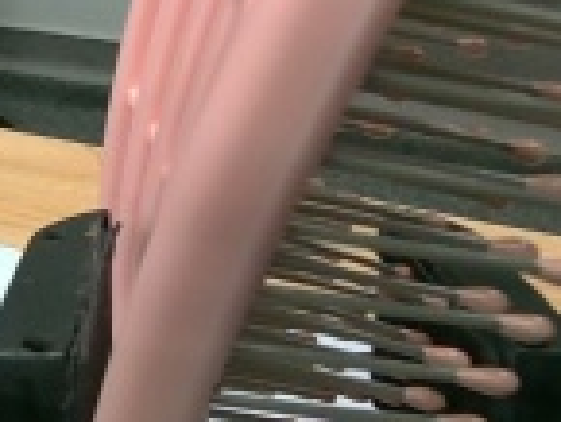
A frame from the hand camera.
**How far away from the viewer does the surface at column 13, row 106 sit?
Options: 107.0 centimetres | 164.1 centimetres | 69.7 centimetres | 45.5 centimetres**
164.1 centimetres

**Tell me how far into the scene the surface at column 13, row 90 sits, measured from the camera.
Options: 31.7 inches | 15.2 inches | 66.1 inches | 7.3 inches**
66.1 inches

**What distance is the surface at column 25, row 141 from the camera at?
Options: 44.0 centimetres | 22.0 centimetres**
44.0 centimetres

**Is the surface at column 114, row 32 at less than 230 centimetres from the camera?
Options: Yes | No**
Yes

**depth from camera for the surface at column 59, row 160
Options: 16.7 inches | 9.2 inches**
16.7 inches

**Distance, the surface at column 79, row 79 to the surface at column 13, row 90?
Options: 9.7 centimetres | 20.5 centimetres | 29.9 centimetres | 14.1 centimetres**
14.1 centimetres

